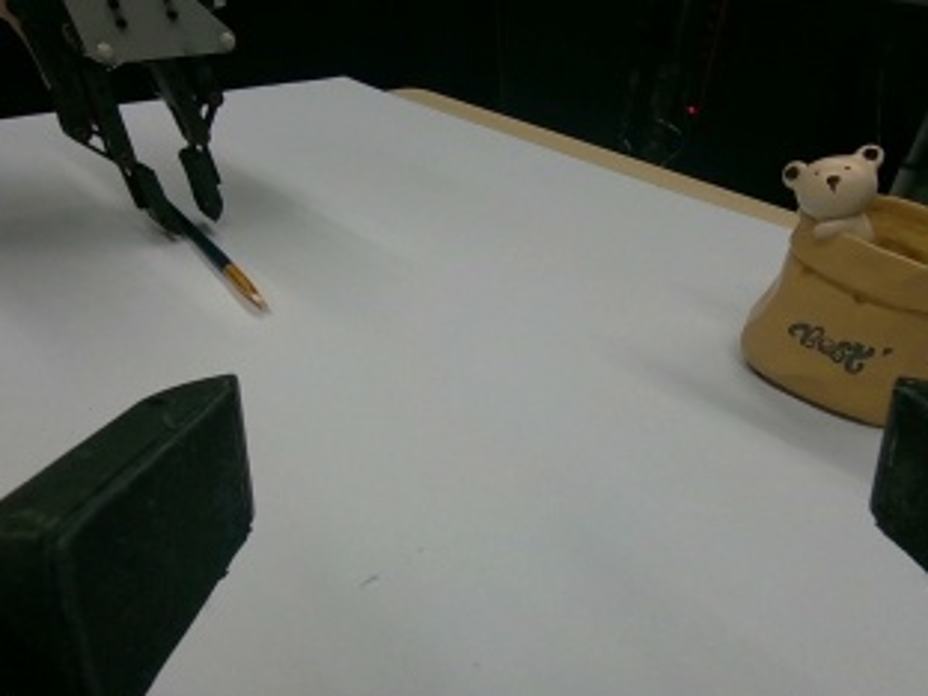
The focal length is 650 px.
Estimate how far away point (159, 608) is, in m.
0.066
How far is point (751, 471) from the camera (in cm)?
24.8
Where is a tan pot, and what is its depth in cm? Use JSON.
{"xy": [858, 322], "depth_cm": 25.3}
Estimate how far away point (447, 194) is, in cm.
45.1
